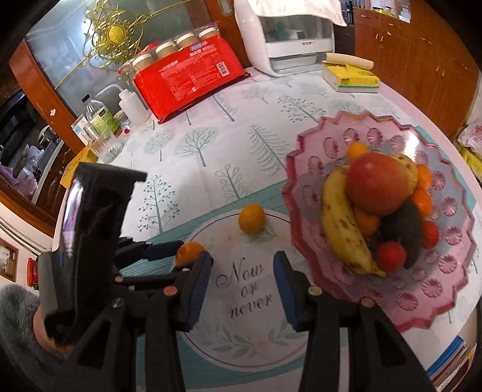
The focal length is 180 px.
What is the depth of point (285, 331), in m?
0.162
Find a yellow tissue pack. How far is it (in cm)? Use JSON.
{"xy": [349, 78], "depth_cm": 29.9}
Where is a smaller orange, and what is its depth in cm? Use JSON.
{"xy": [252, 219], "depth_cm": 20.8}
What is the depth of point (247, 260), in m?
0.211
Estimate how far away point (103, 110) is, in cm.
39.7
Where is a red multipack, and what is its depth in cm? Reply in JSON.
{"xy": [187, 78], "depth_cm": 36.7}
